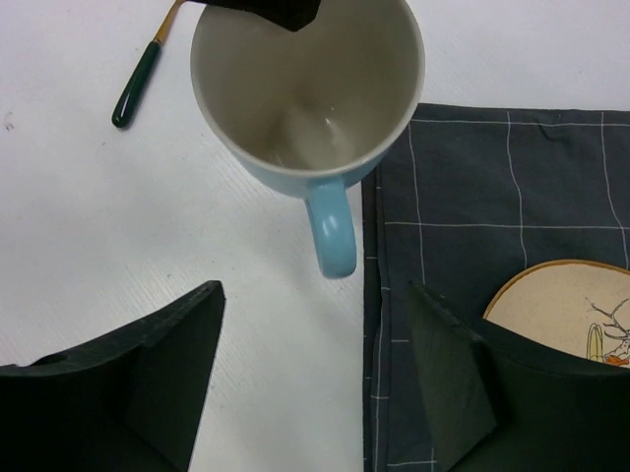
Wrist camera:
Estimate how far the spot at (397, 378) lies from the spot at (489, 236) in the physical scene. My estimate is 0.142 meters.
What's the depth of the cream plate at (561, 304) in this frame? 0.316 meters or so.
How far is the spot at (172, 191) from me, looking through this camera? The camera is 0.332 meters from the spot at (172, 191).
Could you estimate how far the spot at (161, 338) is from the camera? Its depth is about 0.093 meters.
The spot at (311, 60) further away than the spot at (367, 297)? no
